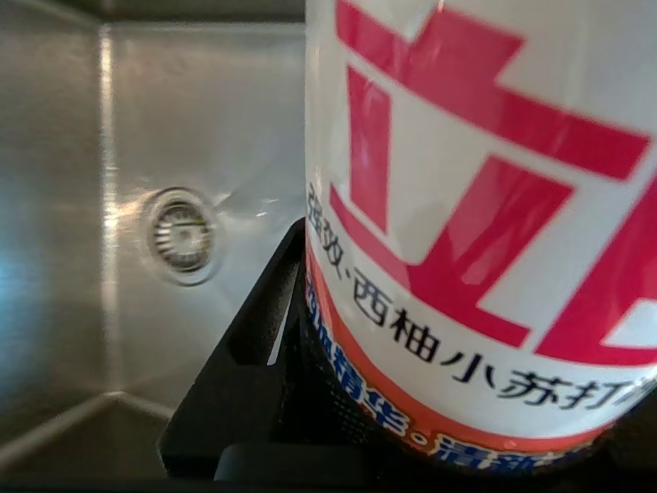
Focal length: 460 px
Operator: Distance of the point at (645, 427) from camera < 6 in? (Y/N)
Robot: Y.
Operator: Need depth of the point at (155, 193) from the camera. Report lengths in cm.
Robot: 56.5 cm.
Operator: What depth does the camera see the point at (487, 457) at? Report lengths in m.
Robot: 0.063 m.
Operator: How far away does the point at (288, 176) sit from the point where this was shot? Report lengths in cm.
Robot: 49.2 cm.
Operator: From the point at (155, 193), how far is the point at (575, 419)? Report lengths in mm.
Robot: 566 mm.
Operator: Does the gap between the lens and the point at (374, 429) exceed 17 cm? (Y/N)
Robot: N.
